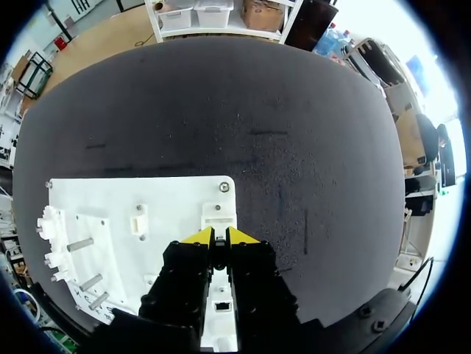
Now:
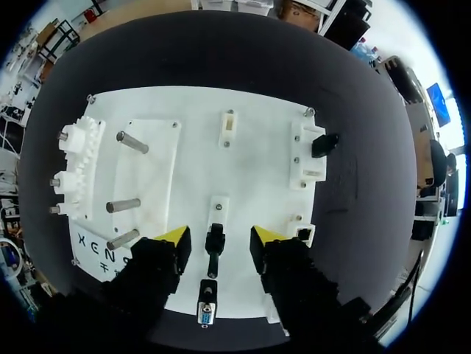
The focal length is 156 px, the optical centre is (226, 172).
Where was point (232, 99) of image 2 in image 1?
[142, 188]
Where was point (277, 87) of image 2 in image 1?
[190, 154]
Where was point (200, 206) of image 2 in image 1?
[139, 280]
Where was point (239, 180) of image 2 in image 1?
[160, 264]
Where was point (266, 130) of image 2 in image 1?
[175, 219]
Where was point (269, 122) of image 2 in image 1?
[178, 209]
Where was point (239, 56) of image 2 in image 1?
[150, 120]
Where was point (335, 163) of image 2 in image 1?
[271, 228]
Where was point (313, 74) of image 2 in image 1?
[244, 114]
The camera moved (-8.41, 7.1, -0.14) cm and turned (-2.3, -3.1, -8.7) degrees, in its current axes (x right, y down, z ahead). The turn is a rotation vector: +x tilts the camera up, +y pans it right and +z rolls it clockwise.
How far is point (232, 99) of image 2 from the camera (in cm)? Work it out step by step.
Match in image 1: (142, 188)
Lens distortion: too large to triangulate
Depth ≈ 14.4 cm
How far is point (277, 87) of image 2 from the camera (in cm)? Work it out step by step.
Match in image 1: (190, 154)
Lens distortion: too large to triangulate
Depth ≈ 15.6 cm
